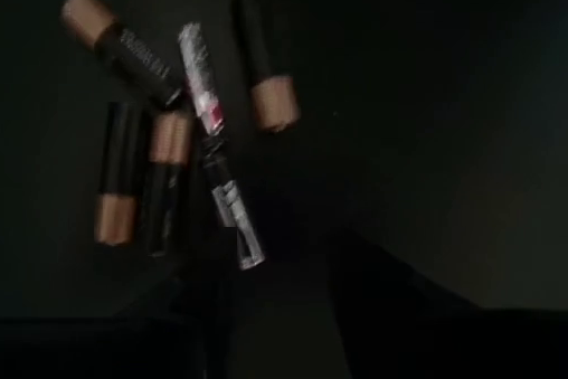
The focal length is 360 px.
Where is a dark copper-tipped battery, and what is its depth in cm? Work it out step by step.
Pixel: (126, 134)
Opposite edges: (113, 245), (130, 105)
Size in pixels = √((130 - 113)² + (245 - 105)²) = 141 px
Real size ≈ 5.0 cm
Depth = focal length · real size / size in pixels = 360 · 5.0 / 141 = 12.8 cm
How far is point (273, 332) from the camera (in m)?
0.142
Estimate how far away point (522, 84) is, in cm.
14.4
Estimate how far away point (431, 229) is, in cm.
14.3
